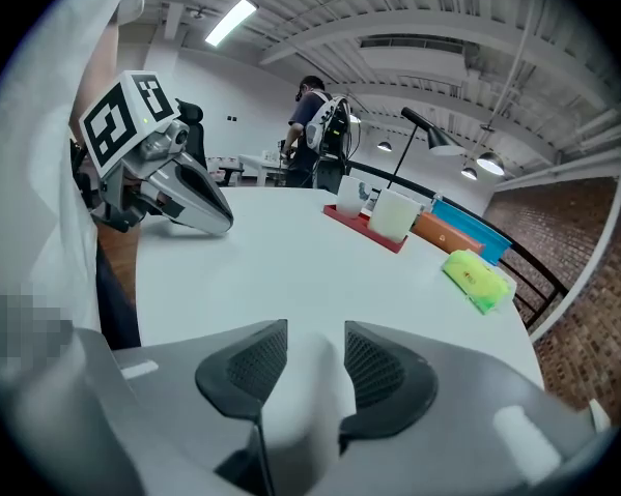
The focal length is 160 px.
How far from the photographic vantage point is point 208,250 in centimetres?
16.5

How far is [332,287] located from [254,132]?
4.269m

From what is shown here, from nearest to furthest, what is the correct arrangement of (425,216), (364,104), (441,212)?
1. (425,216)
2. (441,212)
3. (364,104)

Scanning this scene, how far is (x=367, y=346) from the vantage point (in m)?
0.079

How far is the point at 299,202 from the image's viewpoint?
1.318ft

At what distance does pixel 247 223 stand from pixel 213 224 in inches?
3.10

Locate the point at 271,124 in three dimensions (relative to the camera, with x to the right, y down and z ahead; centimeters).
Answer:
(-99.2, -306.1, 325.0)

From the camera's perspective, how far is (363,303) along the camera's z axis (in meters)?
0.157

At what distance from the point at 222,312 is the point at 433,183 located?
6.148 metres

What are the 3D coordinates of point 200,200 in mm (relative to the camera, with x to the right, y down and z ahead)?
(-118, -51, 146)

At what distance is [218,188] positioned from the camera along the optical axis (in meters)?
0.185

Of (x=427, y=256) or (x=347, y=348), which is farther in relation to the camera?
(x=427, y=256)

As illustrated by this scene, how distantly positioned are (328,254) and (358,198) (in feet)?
0.627

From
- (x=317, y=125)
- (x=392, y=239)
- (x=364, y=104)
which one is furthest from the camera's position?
(x=364, y=104)

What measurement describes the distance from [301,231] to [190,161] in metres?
0.190

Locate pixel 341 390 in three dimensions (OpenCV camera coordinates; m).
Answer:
(0.020, 0.095, 0.082)

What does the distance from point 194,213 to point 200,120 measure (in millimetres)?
1510

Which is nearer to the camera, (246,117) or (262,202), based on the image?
(262,202)

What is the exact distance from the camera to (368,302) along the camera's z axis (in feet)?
0.522

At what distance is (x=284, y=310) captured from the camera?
0.423 feet

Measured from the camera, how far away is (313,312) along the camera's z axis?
0.441ft

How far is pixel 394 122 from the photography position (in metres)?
3.786

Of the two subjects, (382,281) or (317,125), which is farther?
(317,125)
